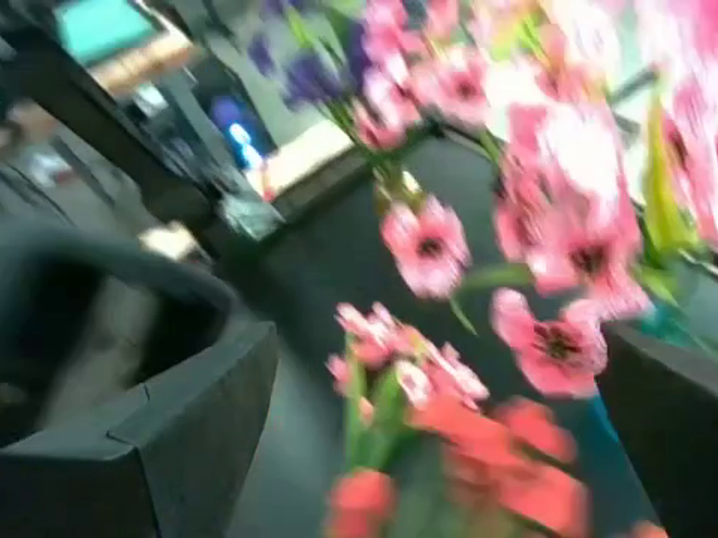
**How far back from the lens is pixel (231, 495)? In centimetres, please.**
8.7

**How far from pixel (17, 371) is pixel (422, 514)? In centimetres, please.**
35.9

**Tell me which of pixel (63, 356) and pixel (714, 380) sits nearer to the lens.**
pixel (714, 380)

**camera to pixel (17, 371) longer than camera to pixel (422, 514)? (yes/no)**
No

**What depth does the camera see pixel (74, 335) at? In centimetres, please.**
11.7

